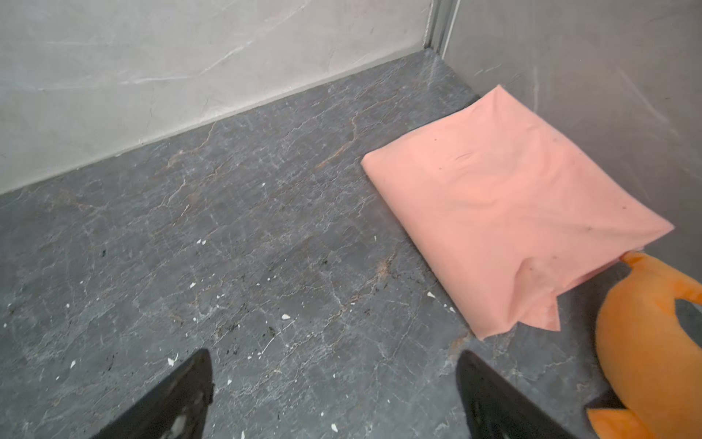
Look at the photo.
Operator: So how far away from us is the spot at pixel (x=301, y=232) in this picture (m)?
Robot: 0.314 metres
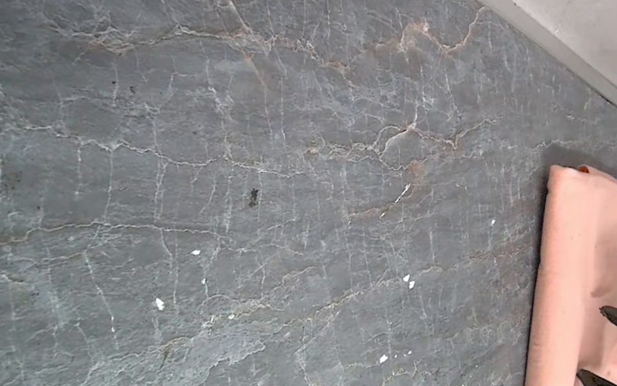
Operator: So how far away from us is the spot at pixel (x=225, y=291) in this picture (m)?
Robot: 0.230 metres
